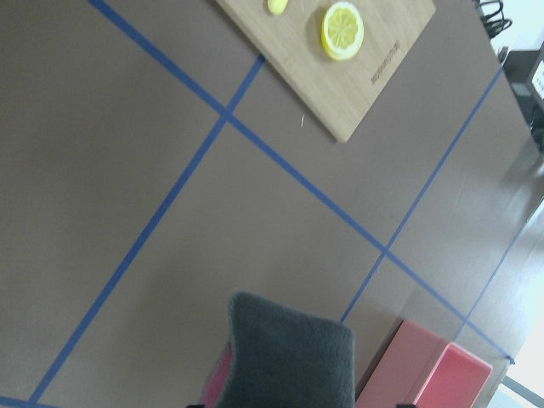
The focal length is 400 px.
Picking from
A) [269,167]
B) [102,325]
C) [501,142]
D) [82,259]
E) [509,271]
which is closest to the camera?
[82,259]

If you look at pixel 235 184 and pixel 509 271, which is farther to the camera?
pixel 509 271

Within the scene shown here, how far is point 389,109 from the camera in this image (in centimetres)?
60.9

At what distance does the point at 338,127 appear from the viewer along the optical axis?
1.797 ft

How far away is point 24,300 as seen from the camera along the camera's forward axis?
0.408 meters

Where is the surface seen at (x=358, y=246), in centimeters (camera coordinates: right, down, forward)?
(14.3, 6.6, 66.1)

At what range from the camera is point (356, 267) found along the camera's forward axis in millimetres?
676

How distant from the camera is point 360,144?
0.599 m

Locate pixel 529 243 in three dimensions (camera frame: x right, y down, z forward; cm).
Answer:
(65.7, 9.5, 101.0)

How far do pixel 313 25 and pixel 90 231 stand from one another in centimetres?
35.1

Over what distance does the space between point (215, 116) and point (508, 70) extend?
661mm

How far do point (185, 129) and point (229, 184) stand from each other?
8.9cm

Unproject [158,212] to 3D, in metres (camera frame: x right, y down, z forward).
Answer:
(-0.132, 0.008, 0.460)

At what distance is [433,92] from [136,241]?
20.34 inches

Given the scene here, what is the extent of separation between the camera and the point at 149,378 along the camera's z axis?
516mm

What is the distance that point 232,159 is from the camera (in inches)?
19.32

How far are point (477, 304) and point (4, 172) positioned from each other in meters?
0.984

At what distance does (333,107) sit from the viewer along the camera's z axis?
1.745ft

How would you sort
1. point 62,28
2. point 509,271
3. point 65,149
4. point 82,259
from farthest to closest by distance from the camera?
point 509,271
point 82,259
point 65,149
point 62,28

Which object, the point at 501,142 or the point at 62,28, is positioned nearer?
the point at 62,28

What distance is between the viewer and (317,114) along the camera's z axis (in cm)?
53.0

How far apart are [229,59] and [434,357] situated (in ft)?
2.036
